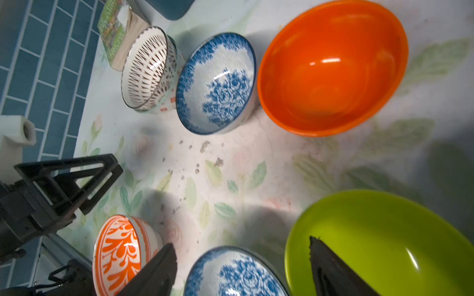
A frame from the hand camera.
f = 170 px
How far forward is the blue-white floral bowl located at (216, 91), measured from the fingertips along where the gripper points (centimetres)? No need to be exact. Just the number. 20
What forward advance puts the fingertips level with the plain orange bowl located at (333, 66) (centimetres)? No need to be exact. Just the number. 13
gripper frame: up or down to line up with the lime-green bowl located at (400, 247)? down
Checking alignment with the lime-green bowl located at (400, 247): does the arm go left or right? right
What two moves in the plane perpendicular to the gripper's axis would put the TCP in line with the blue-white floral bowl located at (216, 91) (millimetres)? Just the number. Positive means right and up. [-36, 53]
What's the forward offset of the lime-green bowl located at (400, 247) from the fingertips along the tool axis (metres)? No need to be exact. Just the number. 0.03
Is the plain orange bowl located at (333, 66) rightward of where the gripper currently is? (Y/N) Y.
